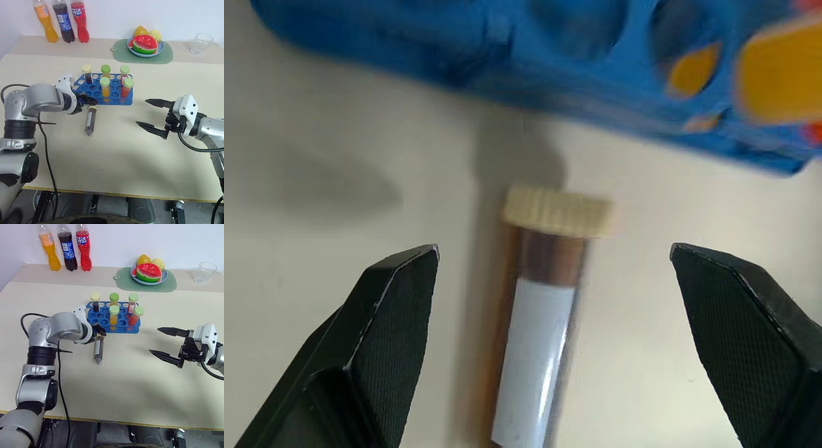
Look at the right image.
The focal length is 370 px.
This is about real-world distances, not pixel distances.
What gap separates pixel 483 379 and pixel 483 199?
0.229 feet

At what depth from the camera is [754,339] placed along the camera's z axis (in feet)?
0.222

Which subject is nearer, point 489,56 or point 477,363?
point 489,56

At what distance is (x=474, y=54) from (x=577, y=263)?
0.231 feet

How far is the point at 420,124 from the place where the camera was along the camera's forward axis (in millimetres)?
116

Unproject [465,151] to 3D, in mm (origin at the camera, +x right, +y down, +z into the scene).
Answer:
(-20, -25, 125)

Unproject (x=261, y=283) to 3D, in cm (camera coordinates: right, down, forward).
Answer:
(-7.5, 1.7, 10.4)

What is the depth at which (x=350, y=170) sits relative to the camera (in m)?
0.109

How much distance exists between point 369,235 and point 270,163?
0.033 m

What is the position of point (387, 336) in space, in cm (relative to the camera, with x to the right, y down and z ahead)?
(-2.5, 2.1, 6.8)

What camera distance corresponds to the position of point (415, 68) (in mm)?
109

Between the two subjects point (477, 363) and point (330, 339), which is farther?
point (477, 363)

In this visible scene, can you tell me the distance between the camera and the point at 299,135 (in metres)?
0.102

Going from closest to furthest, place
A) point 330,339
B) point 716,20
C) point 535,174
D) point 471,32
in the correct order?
point 330,339, point 471,32, point 716,20, point 535,174

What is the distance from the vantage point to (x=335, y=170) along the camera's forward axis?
0.108 m

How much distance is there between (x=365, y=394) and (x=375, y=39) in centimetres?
8.9

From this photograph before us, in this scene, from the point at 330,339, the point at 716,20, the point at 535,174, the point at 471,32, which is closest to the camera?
the point at 330,339

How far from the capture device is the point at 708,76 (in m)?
0.110

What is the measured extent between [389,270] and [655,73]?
8.7cm

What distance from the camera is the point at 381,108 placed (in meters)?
0.110

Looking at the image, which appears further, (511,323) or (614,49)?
(511,323)

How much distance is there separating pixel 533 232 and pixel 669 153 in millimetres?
85

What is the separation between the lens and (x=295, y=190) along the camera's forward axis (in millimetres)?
104
